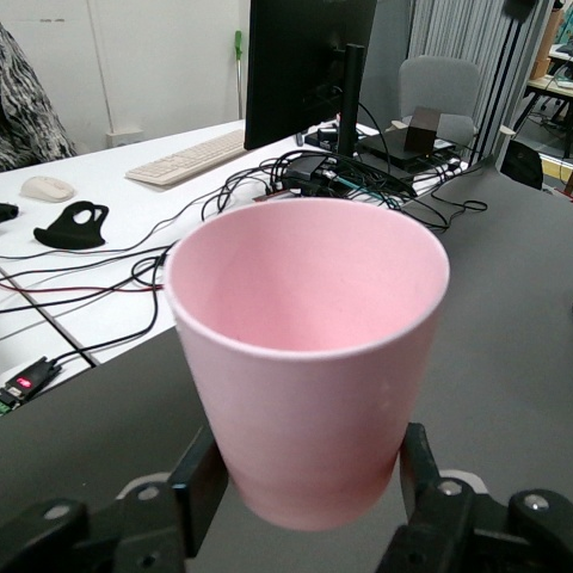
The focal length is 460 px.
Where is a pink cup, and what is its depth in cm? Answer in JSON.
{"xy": [306, 301], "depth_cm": 16.3}
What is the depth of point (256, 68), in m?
0.830
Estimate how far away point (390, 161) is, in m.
1.236
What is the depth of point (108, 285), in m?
0.772
